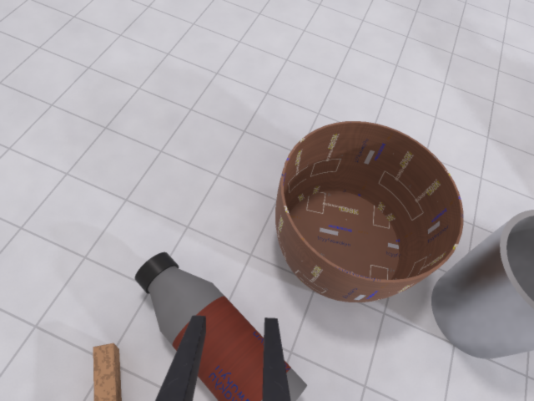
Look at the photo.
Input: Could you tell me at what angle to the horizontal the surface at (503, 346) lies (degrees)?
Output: 88
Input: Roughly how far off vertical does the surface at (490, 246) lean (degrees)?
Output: 1
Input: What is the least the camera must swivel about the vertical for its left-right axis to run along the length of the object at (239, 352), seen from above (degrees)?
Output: 45
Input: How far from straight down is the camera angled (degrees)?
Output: 31
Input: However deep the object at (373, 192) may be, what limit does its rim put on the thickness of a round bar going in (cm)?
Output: 12.8
